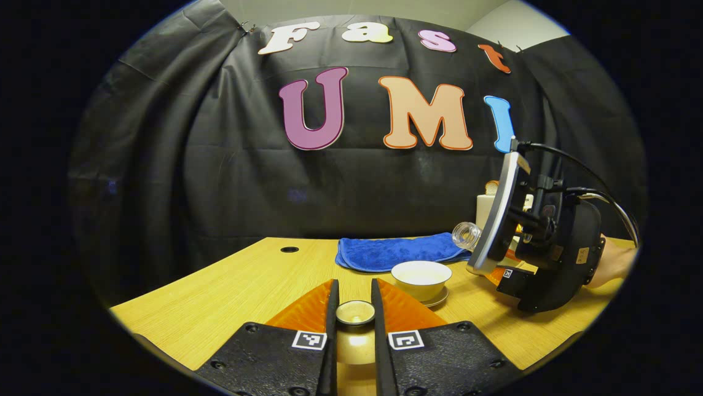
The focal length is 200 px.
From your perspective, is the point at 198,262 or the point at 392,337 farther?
the point at 198,262

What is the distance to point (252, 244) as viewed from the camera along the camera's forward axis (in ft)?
1.940

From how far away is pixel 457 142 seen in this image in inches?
24.03

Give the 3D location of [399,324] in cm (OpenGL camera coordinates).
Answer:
(2.4, -7.5, -8.0)

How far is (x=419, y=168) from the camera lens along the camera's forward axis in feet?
2.052

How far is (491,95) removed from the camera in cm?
60.5

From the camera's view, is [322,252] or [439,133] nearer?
[322,252]

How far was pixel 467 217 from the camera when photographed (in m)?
0.636

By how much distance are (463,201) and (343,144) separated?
0.481 meters

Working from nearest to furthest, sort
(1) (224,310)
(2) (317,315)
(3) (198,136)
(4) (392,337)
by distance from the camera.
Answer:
(4) (392,337) → (2) (317,315) → (1) (224,310) → (3) (198,136)

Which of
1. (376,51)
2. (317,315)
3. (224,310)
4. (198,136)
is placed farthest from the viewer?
(376,51)

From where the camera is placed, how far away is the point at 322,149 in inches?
24.84

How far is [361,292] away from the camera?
28.7 centimetres

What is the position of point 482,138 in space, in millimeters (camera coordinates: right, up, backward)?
(509, 265, -610)

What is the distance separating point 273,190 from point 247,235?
21.4cm

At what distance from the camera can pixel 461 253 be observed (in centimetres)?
37.8

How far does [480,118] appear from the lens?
608 millimetres

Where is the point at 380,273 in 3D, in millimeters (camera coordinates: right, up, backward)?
(56, -169, -359)

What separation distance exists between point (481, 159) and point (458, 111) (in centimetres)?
22.8

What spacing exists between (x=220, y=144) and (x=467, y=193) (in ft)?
3.055

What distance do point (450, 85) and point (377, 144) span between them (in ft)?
1.485

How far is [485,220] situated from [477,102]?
554 mm
